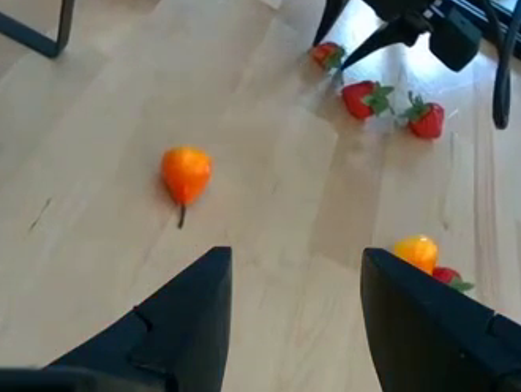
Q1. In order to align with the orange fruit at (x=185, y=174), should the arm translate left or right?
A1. The answer is left.

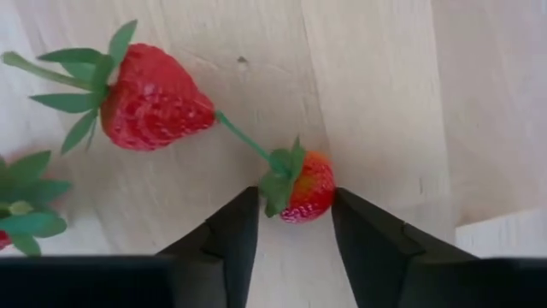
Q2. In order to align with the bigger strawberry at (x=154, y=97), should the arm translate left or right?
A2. The answer is left.

